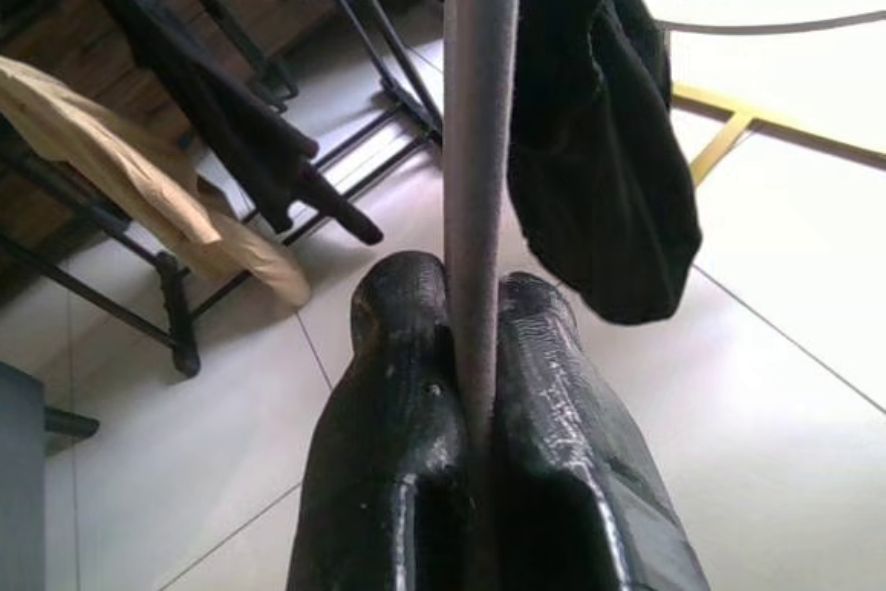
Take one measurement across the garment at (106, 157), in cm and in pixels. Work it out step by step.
Actual span ≈ 10.1 cm
Edge pixels: (90, 179), (131, 124)
Span in the image = √((131 - 90)² + (179 - 124)²) = 69 px
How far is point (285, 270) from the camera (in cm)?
113.2
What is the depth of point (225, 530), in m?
0.984
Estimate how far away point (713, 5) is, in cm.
53.7
